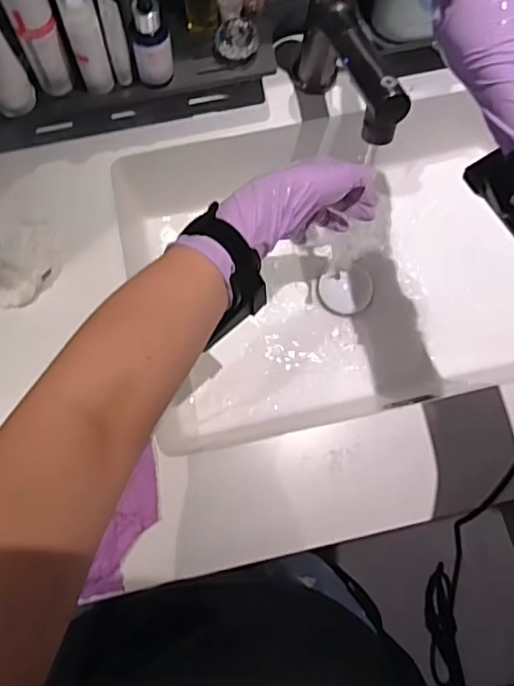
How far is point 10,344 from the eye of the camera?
0.522 m

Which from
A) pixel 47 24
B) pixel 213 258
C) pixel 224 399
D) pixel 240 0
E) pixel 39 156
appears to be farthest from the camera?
pixel 224 399

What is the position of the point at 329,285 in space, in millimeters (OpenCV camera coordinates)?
(90, -73, 687)

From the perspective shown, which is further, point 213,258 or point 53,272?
point 53,272

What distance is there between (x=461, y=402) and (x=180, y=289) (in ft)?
1.129

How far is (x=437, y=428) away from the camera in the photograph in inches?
21.01

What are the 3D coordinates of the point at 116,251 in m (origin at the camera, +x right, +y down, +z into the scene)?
(-0.148, -0.096, 0.553)

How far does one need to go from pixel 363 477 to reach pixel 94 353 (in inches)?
12.79

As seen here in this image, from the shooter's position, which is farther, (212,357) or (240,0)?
(212,357)

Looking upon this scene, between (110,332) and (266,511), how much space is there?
0.285 metres

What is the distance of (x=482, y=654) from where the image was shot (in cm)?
132.7

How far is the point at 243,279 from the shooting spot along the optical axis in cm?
36.8

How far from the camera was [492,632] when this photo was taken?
4.380ft

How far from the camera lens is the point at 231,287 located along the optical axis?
1.165 ft

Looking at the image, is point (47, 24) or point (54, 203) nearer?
point (47, 24)

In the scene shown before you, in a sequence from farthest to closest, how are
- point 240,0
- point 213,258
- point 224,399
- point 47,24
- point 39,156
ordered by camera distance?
1. point 224,399
2. point 39,156
3. point 240,0
4. point 47,24
5. point 213,258

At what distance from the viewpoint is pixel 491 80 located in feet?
1.178

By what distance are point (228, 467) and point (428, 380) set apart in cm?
28.3

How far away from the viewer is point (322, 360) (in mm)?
671

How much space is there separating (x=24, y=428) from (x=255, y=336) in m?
0.440

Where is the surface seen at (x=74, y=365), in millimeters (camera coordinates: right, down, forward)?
(-93, 12, 269)

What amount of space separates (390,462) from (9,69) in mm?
507

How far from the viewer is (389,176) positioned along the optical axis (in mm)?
717
